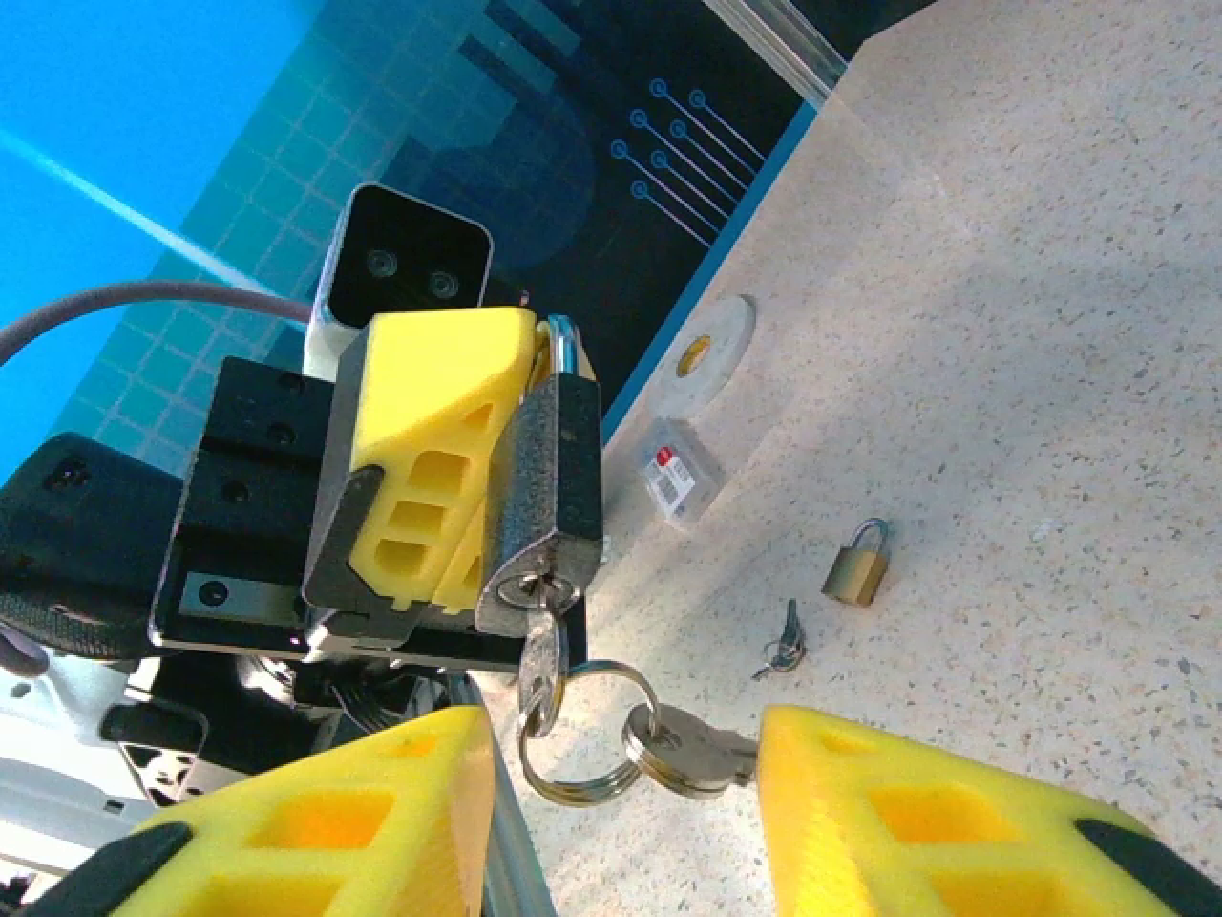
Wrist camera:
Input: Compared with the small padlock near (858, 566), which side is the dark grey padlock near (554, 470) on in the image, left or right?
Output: Left.
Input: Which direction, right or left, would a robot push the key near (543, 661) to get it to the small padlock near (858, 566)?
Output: Right.
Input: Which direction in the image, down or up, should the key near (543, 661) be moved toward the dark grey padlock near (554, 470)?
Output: Up.
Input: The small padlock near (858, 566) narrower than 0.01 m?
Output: Nope.
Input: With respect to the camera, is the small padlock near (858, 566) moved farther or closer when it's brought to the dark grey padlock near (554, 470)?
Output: Closer.
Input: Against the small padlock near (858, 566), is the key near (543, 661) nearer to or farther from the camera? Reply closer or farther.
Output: Closer.
